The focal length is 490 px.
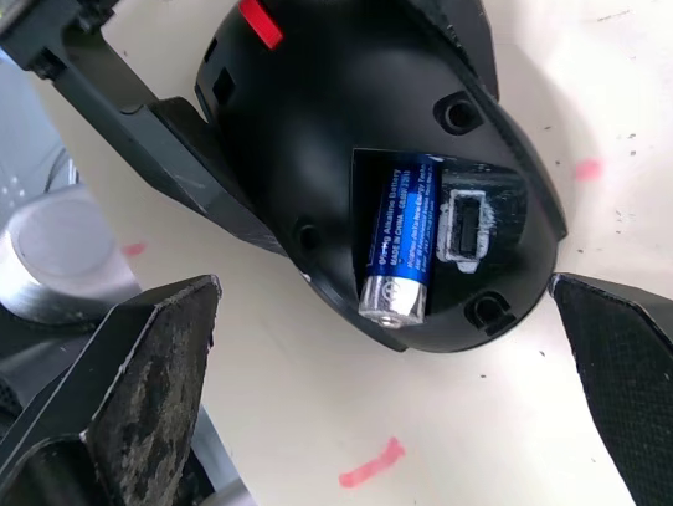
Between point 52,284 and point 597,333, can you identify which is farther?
point 52,284

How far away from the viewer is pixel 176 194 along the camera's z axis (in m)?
0.122

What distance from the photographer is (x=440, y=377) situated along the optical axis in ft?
0.453

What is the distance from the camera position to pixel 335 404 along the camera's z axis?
14.8 cm

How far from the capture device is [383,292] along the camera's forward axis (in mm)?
116

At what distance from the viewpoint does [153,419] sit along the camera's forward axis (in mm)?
69

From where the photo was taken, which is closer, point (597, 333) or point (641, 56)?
point (597, 333)

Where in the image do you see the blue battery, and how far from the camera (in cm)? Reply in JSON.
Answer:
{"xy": [399, 240], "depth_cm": 11.6}

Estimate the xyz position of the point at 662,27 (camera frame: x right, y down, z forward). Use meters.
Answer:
(0.080, -0.055, 0.119)

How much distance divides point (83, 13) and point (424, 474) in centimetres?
14.3

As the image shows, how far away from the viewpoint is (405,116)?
0.114 metres

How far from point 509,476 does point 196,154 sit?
11.6 centimetres

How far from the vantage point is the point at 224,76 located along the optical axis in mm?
133

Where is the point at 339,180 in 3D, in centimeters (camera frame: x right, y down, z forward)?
(0.1, -1.8, 12.0)

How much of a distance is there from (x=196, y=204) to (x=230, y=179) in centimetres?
1.1

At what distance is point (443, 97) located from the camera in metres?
0.111

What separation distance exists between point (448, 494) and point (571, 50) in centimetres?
12.4

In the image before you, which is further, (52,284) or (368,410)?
(52,284)
